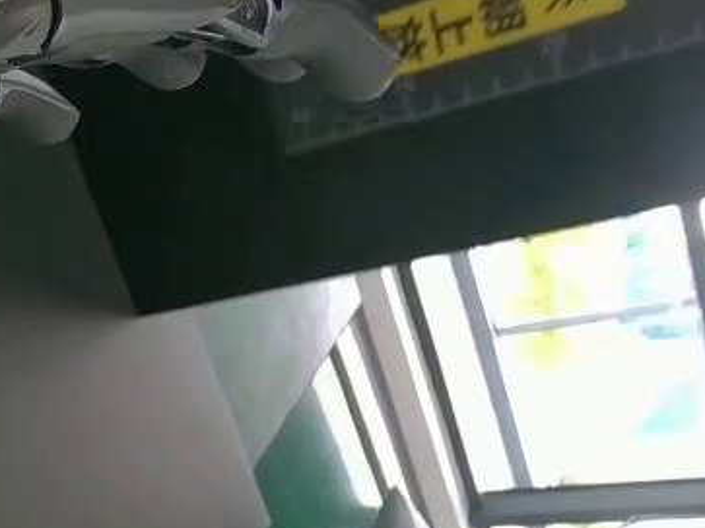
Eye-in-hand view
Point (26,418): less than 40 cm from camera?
yes
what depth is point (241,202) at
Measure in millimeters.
approx. 313 mm
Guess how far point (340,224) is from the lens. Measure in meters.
approx. 0.308 m
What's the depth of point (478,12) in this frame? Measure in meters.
approx. 0.275 m
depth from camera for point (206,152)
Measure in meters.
approx. 0.309 m
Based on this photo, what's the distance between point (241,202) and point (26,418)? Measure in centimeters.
approx. 11.1 cm
